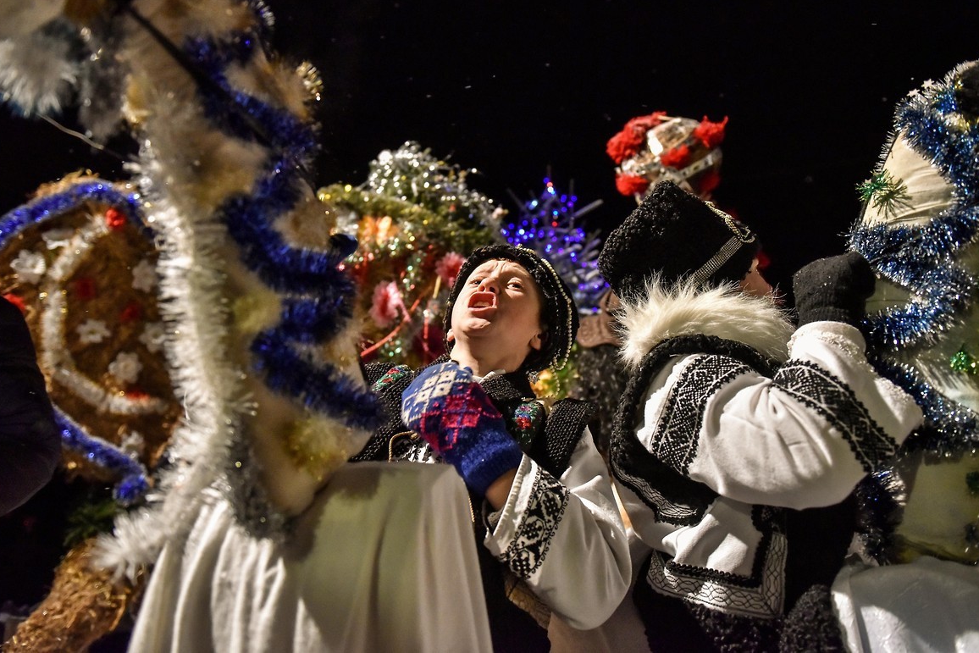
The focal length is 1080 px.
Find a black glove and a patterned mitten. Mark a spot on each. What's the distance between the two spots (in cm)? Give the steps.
Black glove: pixel (833, 289), depth ≈ 157.7 cm
Patterned mitten: pixel (461, 424), depth ≈ 157.0 cm
Difference in the image plane ≈ 57.9 cm
Depth difference = 157.7 - 157.0 = 0.7 cm
Straight-line distance = sqrt(difference in the image plane^2 + depth difference^2) = sqrt(57.9^2 + 0.7^2) = 57.9 cm
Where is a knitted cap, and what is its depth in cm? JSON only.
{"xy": [675, 243], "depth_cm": 178.6}
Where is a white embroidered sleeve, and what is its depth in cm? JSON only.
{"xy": [780, 421], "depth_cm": 146.2}
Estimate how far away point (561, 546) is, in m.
1.57
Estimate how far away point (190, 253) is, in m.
1.21
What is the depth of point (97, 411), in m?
2.30
